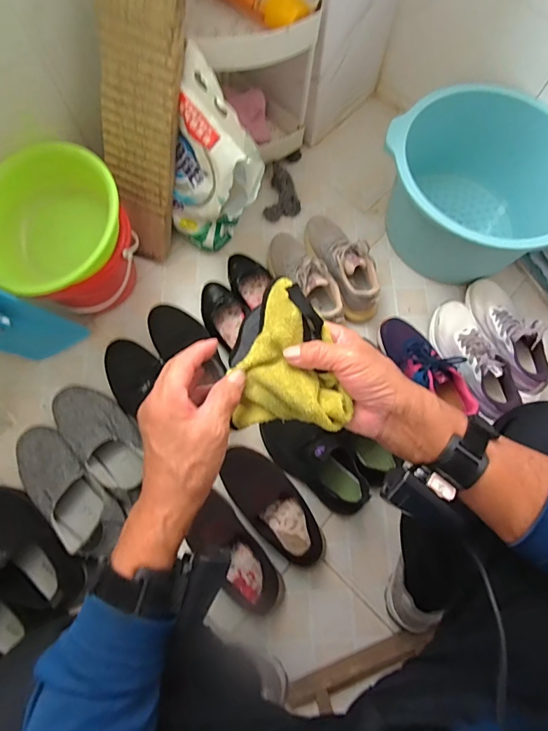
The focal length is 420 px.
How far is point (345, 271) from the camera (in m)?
0.837
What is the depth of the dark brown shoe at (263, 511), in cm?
73.2
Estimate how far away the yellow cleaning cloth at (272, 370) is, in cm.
39.4
